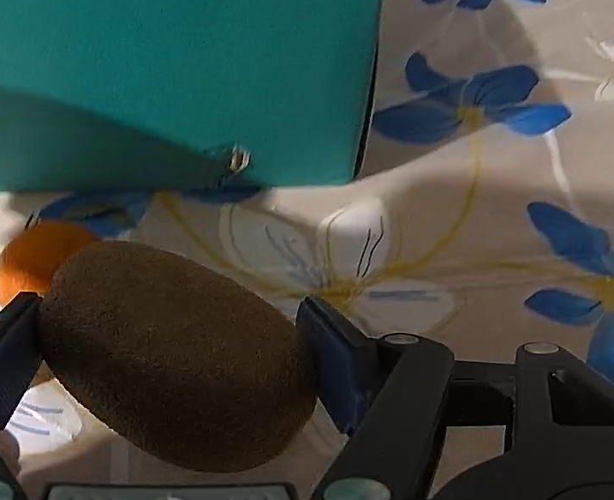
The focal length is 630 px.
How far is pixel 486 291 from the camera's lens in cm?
24.6

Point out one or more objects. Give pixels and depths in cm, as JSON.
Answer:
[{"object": "orange", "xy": [37, 261], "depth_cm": 19.2}]

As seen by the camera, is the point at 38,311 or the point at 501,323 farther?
the point at 501,323

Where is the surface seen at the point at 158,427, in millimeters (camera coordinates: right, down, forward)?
(-26, 33, 112)

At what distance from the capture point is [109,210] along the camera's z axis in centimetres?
25.4

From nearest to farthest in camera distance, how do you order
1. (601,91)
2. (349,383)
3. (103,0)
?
(349,383), (103,0), (601,91)

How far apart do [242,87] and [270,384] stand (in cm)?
13.7

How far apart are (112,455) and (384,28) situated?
0.265 m

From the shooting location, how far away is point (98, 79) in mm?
210

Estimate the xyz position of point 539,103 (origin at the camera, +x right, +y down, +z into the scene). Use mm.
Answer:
(124, -71, 315)

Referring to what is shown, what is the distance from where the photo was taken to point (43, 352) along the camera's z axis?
117mm

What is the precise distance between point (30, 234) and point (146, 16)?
0.082 metres

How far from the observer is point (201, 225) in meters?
0.255

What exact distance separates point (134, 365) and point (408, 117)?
22.2 cm

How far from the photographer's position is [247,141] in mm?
245

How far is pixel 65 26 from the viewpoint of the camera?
19.0 centimetres

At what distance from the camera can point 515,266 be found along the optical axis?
0.835 ft

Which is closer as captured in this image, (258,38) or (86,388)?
(86,388)
